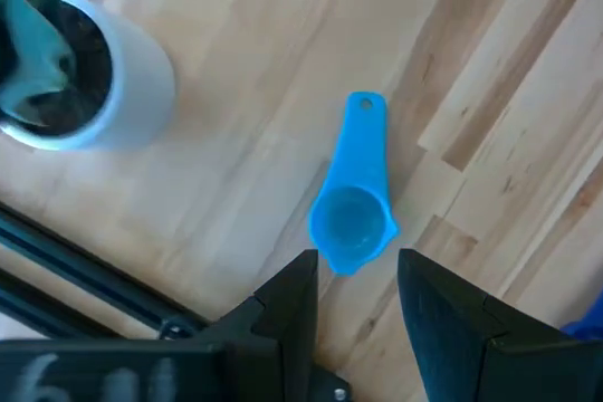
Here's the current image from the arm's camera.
Starting a slow downward pan at the top of the picture, which would a viewer see before the other: the plant or the teal cup?
The plant
Rotate the picture 270 degrees clockwise. Does the plant end up below or above the teal cup?
Below
Suppose the plant gets nudged to the right in the picture; would it end up more centred?
Yes
